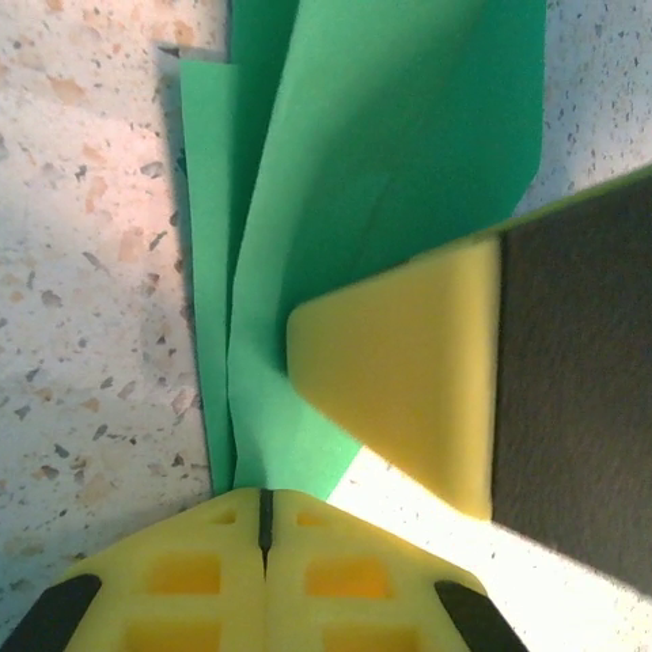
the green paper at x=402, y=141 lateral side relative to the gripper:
right
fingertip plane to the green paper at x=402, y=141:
4cm
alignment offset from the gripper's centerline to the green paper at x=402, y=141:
3cm to the right, 6cm up
